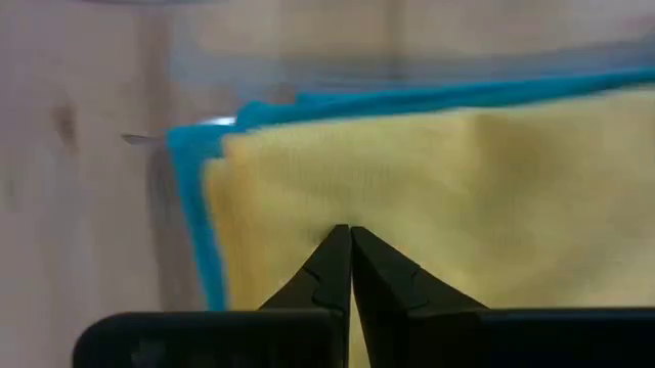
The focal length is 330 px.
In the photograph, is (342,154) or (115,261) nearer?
(342,154)

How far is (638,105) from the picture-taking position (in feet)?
0.410

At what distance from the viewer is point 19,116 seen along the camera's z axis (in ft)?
0.507

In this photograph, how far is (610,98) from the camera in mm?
125

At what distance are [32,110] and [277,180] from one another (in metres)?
0.128

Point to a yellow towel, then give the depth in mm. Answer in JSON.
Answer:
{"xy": [481, 194], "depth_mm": 130}

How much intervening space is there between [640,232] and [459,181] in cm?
7.5

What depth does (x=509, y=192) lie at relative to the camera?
13.0 cm

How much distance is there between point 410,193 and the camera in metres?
0.126

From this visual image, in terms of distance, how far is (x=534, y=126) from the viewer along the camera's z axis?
4.94 inches

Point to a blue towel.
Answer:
(189, 194)

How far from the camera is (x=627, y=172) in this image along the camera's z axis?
0.127 meters

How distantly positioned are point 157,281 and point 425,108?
14.4 cm

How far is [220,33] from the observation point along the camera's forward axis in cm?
14.9

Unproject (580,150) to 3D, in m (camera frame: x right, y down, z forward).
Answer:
(0.097, -0.013, 0.126)

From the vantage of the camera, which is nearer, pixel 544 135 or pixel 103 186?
pixel 544 135

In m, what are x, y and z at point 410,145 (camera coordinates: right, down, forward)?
(0.031, -0.015, 0.124)

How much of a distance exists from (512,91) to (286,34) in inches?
3.84
